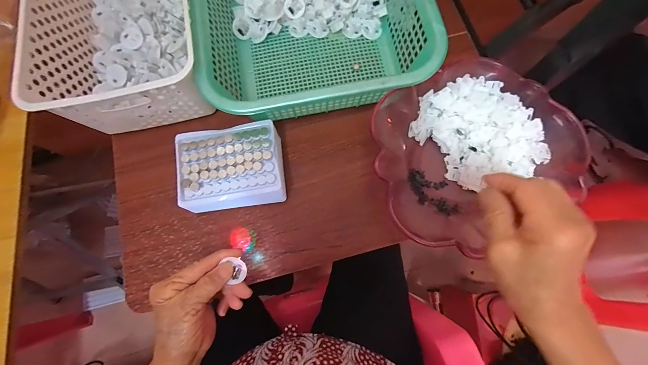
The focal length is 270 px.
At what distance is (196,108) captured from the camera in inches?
15.50

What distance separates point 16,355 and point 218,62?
94.9 centimetres

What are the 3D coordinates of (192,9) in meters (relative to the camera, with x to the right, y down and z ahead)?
(-0.164, -0.215, 0.343)

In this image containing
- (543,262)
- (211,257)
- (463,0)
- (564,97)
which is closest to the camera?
(543,262)

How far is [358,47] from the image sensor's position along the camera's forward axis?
441 mm

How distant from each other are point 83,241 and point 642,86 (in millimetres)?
1584

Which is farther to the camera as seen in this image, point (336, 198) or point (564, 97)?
point (564, 97)

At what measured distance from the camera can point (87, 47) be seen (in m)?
0.43

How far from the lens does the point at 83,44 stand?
0.43m

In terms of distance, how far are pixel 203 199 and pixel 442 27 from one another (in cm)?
36.1

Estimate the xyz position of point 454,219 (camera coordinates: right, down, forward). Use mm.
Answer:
(172, 49, 363)

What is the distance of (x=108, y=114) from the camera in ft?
1.23

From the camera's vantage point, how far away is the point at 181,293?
0.28 metres

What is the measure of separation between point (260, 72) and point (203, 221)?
24.3 centimetres

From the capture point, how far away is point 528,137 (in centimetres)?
35.5

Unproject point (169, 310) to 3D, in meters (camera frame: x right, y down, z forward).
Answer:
(-0.151, 0.125, 0.268)

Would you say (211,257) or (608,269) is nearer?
(211,257)

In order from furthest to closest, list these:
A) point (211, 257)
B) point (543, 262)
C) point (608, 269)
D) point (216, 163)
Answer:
point (608, 269), point (216, 163), point (211, 257), point (543, 262)

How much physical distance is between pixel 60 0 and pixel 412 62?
52.1 cm

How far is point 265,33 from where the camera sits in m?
0.44

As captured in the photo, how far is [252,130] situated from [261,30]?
0.610ft

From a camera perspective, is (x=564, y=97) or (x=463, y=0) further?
(x=564, y=97)

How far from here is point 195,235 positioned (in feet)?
1.26
